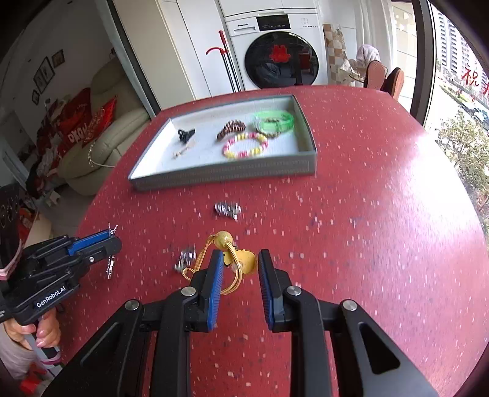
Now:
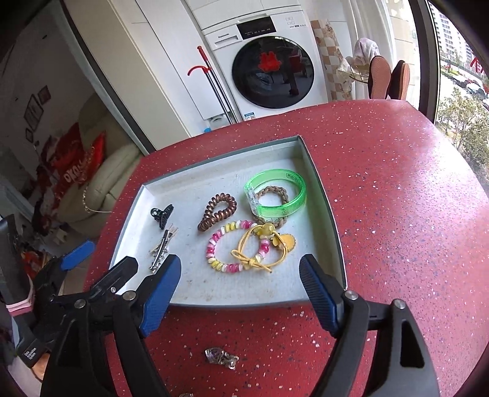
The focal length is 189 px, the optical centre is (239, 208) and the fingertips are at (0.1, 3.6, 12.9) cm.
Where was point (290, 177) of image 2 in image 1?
[283, 116]
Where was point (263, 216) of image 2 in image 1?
[264, 130]
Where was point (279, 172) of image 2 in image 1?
[276, 113]
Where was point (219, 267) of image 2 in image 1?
[232, 155]
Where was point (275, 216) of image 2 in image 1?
[272, 132]
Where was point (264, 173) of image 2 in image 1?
[266, 112]
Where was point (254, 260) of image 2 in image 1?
[258, 148]
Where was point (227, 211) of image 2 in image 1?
[239, 128]
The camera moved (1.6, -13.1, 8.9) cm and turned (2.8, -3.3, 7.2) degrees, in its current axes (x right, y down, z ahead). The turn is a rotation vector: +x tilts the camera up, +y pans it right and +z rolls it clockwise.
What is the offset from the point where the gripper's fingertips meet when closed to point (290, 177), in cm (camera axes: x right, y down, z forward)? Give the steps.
Match in image 1: (283, 116)
Lens distortion: too large to triangulate
Depth by eye ~ 23.7 cm
Right of the camera ~ 6.6 cm
Down from the camera ~ -4.1 cm
From the fingertips = (right, down, depth) - fingertips = (6.6, -4.1, 23.7) - (0.1, 3.6, 12.9) = (6.5, -7.7, 10.8) cm
Between the fingers? no
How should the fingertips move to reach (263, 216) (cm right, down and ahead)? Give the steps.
Match in image 1: (264, 130)
Lens distortion: too large to triangulate
Depth by eye ~ 20.7 cm
Right of the camera = (x - centre x) * depth / focal length = (263 - 239) * 20.7 / 189 = 2.6 cm
Down from the camera = (y - centre y) * depth / focal length = (216 - 208) * 20.7 / 189 = 0.9 cm
From the fingertips = (right, down, depth) - fingertips = (2.6, 0.9, 20.7) - (0.1, 3.6, 12.9) = (2.5, -2.7, 7.8) cm
Between the fingers? no
